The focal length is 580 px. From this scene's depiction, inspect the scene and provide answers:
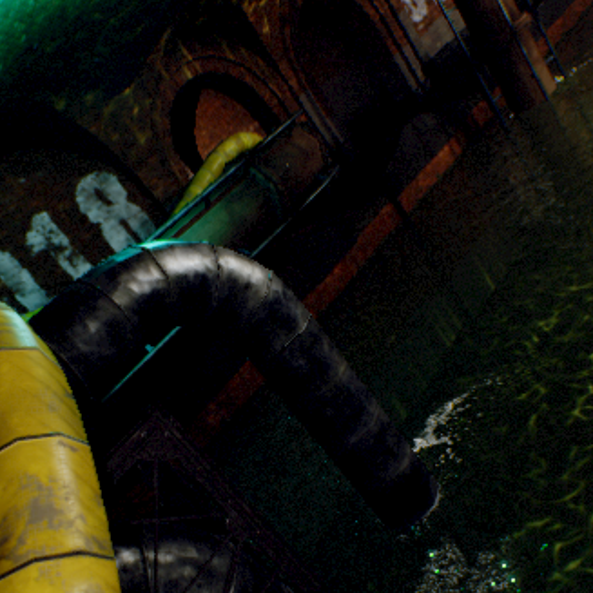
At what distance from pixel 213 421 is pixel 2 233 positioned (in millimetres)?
5234

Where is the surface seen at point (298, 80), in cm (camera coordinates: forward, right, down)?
(1567, -4, -507)

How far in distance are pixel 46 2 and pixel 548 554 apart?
10228 millimetres

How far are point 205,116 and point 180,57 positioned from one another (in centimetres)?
1056

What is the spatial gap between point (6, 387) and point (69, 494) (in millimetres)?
555

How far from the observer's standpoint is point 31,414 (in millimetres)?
2084

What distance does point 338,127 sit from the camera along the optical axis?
53.7 feet

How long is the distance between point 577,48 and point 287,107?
1023cm

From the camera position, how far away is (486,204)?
52.0ft

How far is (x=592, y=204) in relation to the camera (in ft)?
49.4

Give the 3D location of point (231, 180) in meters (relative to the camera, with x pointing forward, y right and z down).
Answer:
(9.18, -1.02, -1.63)

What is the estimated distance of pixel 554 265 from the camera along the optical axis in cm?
1559

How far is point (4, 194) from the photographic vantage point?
10936 millimetres

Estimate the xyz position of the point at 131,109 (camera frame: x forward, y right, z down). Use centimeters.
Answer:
(1204, -328, -348)

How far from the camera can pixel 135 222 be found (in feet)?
40.6

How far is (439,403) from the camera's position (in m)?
12.8

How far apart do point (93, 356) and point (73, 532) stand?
1.85m

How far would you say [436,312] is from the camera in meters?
14.2
